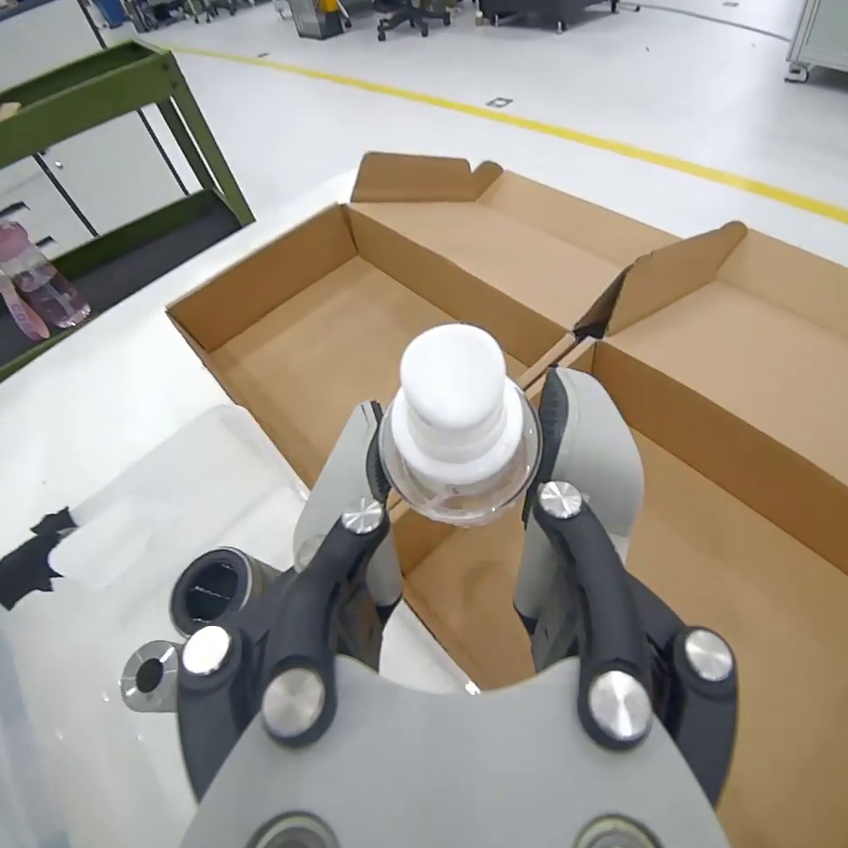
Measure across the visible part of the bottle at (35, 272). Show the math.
Real span ≈ 8.0 cm
Edges: (16, 289), (49, 261)
Apparent span = sqrt((49 - 16)^2 + (289 - 261)^2) = 43 px
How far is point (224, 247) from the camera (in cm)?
57.7
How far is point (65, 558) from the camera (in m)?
0.254
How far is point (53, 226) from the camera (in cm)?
163.6
